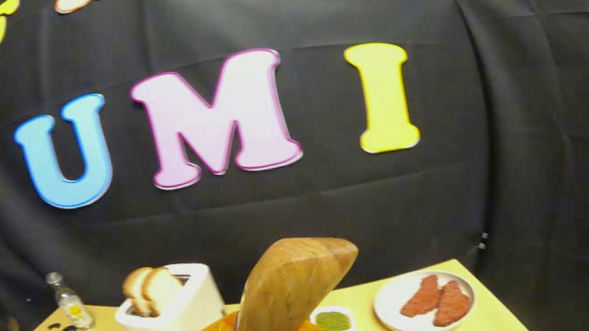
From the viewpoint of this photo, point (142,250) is 654 mm away.
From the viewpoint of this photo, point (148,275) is 400 mm away.
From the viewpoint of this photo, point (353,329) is 442 mm away.
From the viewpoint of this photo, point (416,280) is 537 mm away.
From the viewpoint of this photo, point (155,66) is 613 mm away.
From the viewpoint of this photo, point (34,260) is 573 mm away.
